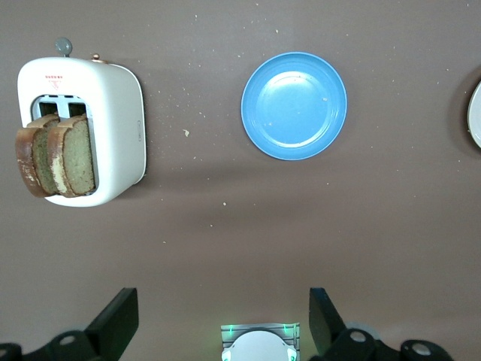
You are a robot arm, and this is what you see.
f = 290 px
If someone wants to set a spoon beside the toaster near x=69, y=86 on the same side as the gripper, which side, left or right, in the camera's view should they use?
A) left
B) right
B
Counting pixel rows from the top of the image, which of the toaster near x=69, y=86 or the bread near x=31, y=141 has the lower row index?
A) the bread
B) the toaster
B
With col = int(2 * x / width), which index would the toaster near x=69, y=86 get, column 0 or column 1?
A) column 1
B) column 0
B
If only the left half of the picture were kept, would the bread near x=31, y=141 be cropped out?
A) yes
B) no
B
